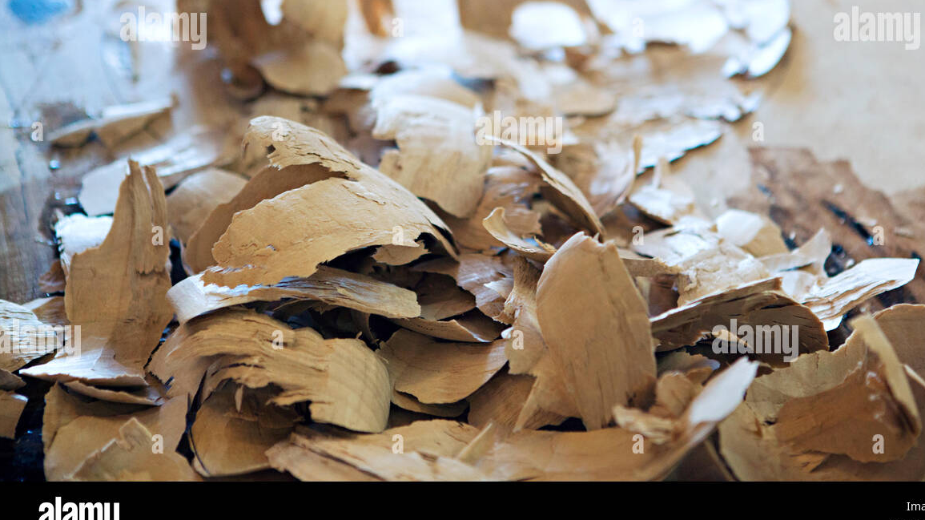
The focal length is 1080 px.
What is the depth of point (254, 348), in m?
0.34
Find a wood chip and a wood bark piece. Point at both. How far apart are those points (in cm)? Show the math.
Wood chip: at (440, 365), depth ≈ 36.7 cm
Wood bark piece: at (315, 213), depth ≈ 36.4 cm
Gap in the image plane ≈ 6.7 cm
Depth gap = 36.7 - 36.4 = 0.3 cm
Distance = √(gap in the image plane² + depth gap²) = √(6.7² + 0.3²) = 6.7 cm
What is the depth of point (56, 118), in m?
0.50
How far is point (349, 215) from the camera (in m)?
0.37
